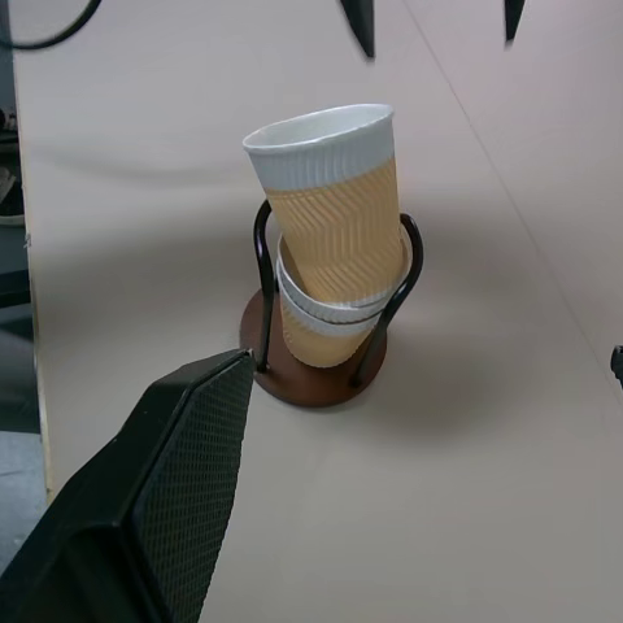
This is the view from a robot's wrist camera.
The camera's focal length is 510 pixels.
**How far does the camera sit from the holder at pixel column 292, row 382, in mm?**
roughly 341 millimeters

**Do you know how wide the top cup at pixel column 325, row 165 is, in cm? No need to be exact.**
roughly 6 centimeters

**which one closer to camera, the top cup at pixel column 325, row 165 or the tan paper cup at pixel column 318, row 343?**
the top cup

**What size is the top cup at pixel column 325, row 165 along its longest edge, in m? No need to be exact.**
roughly 0.09 meters

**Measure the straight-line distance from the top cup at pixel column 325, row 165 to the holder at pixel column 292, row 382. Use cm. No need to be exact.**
roughly 17 centimeters

